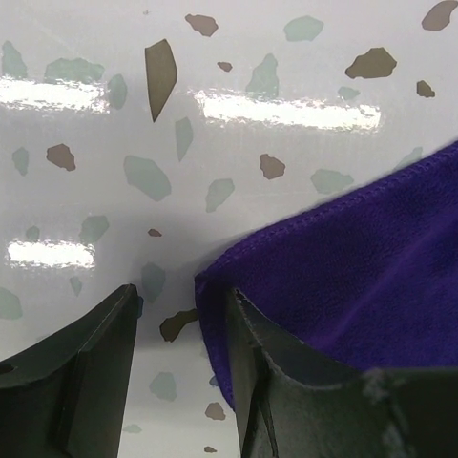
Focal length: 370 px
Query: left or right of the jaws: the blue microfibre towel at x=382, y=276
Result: right
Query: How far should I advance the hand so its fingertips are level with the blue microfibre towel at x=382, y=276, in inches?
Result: 0.4 in
